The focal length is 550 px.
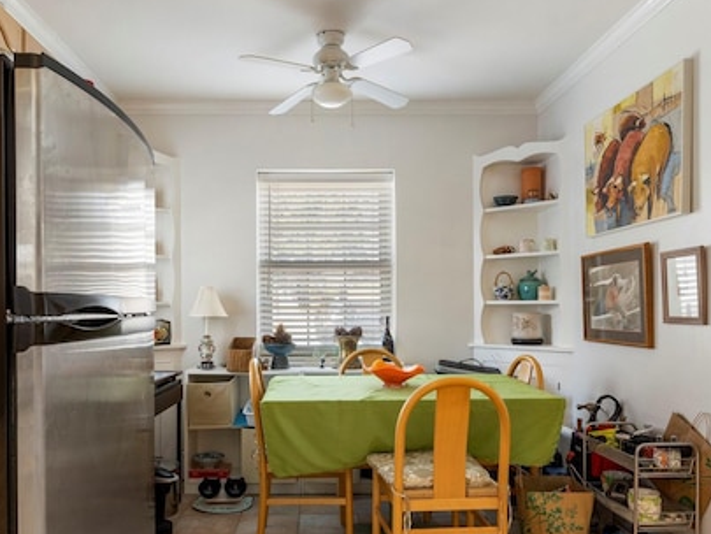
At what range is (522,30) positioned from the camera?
305 centimetres

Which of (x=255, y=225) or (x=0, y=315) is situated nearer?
(x=0, y=315)

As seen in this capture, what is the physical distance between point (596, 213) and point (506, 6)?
121cm

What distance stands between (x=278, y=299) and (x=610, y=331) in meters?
2.18

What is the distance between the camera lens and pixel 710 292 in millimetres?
2357

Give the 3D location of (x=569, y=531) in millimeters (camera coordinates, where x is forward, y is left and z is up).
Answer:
(2481, -969, -1203)

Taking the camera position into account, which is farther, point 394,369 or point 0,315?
point 394,369

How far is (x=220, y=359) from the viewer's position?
3.89m

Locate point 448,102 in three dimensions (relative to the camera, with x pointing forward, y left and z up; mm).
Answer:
(4056, -648, 1149)

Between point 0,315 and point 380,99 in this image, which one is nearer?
point 0,315

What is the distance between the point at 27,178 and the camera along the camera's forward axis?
118cm

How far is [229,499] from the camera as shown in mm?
3334

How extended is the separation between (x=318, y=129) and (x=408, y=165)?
69 cm

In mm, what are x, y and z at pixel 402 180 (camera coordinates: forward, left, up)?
(4070, -333, 616)

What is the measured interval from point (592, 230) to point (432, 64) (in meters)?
1.35

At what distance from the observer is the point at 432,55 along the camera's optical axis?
3288 mm

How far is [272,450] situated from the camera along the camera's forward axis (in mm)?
2364

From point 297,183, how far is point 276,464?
88.6 inches

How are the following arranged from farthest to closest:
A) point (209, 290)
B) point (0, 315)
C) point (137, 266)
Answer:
point (209, 290), point (137, 266), point (0, 315)

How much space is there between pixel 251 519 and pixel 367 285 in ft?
5.91

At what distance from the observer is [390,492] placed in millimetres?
2357

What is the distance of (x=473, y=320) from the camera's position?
404 centimetres

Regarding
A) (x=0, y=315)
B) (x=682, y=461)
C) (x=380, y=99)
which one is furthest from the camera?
(x=380, y=99)
